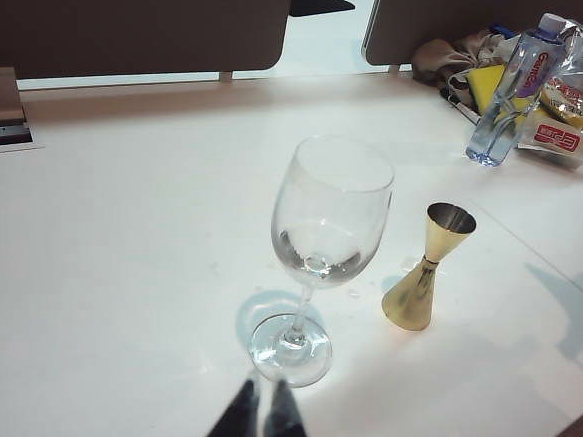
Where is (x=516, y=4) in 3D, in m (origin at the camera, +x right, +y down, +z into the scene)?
(0.482, -0.459, 0.956)

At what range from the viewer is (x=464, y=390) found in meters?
0.405

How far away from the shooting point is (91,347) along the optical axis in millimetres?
379

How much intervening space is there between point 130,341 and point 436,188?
46.6 cm

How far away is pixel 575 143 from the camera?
0.753 m

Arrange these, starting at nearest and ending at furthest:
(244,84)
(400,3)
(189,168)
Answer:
(189,168), (244,84), (400,3)

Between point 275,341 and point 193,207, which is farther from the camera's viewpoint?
point 193,207

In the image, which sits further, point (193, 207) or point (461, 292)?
point (193, 207)

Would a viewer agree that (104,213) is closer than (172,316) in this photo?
No

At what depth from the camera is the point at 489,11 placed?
0.948m

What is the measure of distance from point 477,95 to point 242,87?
44.9 centimetres

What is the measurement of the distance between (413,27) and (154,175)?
2.097 feet

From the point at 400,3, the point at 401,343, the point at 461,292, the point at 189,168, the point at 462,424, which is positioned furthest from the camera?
the point at 400,3

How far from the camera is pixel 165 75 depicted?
78.6 cm

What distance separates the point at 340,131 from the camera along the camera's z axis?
744 mm

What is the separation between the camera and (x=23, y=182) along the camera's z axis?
1.696 feet

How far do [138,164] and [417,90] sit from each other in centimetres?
62.2

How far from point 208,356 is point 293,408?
0.083 meters

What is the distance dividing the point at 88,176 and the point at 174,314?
0.753 feet

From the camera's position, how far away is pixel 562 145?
761 mm

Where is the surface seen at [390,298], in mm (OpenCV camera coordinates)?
(100, 81, 457)

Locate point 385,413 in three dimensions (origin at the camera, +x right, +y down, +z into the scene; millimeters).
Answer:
(78, 161, 375)

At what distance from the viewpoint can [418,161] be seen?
2.349 ft
